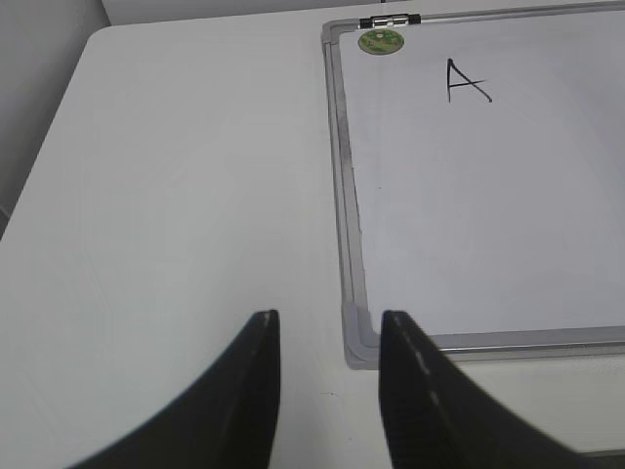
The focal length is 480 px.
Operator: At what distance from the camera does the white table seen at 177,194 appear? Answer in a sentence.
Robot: Measured from the camera, the white table seen at 177,194 is 45.9 centimeters away.
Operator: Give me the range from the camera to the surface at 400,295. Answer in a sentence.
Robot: The photo places the surface at 400,295 at a depth of 37.3 centimeters.
